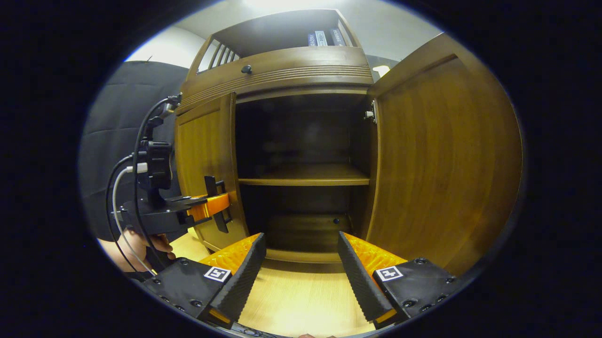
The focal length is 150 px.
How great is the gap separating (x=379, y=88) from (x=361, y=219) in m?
0.36

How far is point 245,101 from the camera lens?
11.48 inches

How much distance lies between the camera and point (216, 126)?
0.27 metres

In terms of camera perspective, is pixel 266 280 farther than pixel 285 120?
No

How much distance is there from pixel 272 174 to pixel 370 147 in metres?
0.26

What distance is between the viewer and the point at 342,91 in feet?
0.87

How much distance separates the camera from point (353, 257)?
0.307 feet

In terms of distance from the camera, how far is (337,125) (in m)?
0.58

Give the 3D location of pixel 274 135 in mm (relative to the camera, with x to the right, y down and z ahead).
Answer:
(-114, -178, 610)

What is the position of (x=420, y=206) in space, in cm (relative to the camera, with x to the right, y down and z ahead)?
(13.8, 4.5, 13.1)

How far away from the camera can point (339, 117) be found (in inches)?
22.42

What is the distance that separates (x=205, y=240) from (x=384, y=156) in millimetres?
608

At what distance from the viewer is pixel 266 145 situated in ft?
2.04

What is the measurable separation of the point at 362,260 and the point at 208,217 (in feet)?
0.78

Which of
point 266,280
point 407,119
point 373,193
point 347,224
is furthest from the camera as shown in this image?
point 347,224

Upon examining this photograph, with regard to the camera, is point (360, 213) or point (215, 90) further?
point (360, 213)

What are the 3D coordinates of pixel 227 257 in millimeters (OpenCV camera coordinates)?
(-58, 76, 91)

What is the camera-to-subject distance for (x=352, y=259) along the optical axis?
0.310 ft

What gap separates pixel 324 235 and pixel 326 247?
0.07 meters

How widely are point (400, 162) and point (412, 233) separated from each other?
0.375 feet

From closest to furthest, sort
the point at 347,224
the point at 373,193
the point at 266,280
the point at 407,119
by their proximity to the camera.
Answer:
the point at 407,119 < the point at 373,193 < the point at 266,280 < the point at 347,224

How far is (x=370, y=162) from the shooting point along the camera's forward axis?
306 mm
